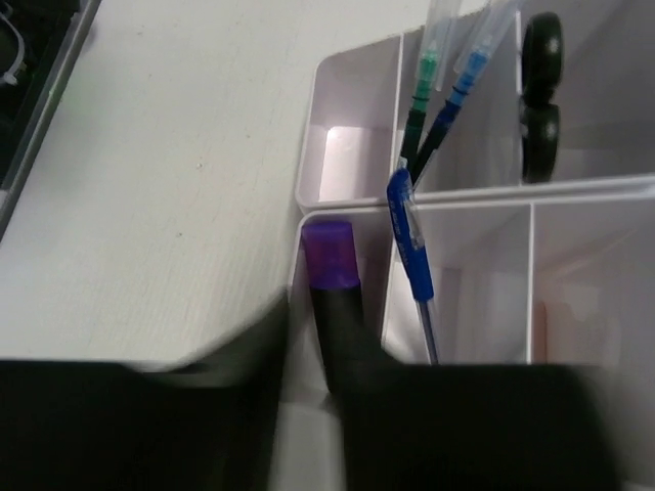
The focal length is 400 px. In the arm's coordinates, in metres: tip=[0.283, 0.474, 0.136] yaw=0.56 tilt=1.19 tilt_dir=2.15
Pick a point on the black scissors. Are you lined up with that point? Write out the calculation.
Black scissors: at (540, 82)
Going straight down, the gripper lands at: (327, 330)
Gap right in the image: about 0.083 m
Gap up in the image: about 0.070 m
Image right, in the arm's axes = (cos(yaw), sin(yaw)) = (cos(0.56), sin(0.56)) = (0.847, 0.531)
Image up, in the arm's axes = (-sin(yaw), cos(yaw)) = (-0.531, 0.847)
Move = gap right * image right + gap up * image up = 0.083 * (0.847, 0.531) + 0.070 * (-0.531, 0.847) = (0.033, 0.103) m
New position = tip + move = (0.283, 0.474) + (0.033, 0.103) = (0.316, 0.577) m
Length of the move = sqrt(0.033^2 + 0.103^2) = 0.108 m
Lined up (within 0.02 m)? 0.108 >= 0.02, so no
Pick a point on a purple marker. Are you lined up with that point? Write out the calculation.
Purple marker: at (336, 276)
Going straight down, the gripper lands at: (327, 330)
Gap right in the image: about 0.008 m
Gap up in the image: about 0.017 m
Image right, in the arm's axes = (cos(yaw), sin(yaw)) = (cos(0.56), sin(0.56)) = (0.847, 0.531)
Image up, in the arm's axes = (-sin(yaw), cos(yaw)) = (-0.531, 0.847)
Move = gap right * image right + gap up * image up = 0.008 * (0.847, 0.531) + 0.017 * (-0.531, 0.847) = (-0.002, 0.019) m
New position = tip + move = (0.283, 0.474) + (-0.002, 0.019) = (0.281, 0.493) m
Length of the move = sqrt((-0.002)^2 + 0.019^2) = 0.019 m
Lined up (within 0.02 m)? 0.019 < 0.02, so yes
